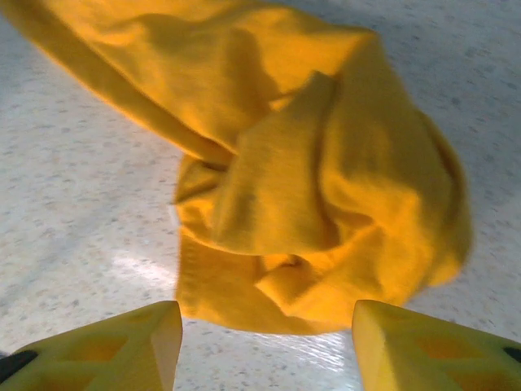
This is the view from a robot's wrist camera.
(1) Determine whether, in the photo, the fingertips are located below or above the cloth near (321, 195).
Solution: below
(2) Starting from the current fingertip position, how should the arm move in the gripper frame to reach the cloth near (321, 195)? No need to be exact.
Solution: 0.02 m right, then 0.02 m up, then 0.04 m forward
